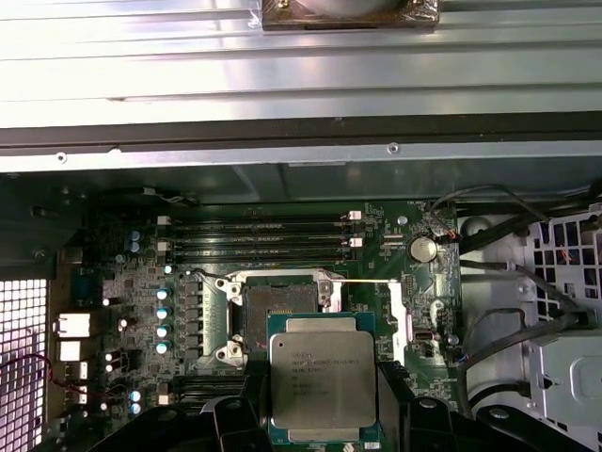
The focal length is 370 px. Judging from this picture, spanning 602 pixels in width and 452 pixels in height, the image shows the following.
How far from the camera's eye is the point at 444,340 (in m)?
0.288

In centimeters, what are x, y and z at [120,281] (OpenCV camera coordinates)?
(-14.5, 4.0, 29.8)

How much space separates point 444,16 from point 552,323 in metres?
0.274

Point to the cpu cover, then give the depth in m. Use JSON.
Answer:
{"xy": [400, 321], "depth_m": 0.289}

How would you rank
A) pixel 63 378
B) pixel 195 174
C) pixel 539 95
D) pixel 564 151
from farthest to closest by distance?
1. pixel 539 95
2. pixel 63 378
3. pixel 195 174
4. pixel 564 151

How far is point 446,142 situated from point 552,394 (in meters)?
0.161

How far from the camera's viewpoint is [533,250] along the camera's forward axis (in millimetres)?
299

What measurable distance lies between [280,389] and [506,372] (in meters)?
0.235

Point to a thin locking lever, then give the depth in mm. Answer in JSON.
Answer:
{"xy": [362, 281], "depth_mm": 292}

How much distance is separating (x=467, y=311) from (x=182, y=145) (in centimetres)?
25.8

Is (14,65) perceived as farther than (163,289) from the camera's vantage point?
Yes

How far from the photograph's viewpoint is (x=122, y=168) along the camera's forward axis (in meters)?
0.154

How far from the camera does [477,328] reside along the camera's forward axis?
0.301 metres

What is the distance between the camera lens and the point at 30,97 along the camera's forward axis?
0.333 metres

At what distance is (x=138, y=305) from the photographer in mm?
296

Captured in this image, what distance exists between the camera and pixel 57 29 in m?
0.339

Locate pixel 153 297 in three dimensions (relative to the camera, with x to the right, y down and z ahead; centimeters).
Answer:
(-11.8, 5.3, 29.6)

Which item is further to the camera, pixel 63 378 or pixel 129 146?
pixel 63 378

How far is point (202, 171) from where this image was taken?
210mm
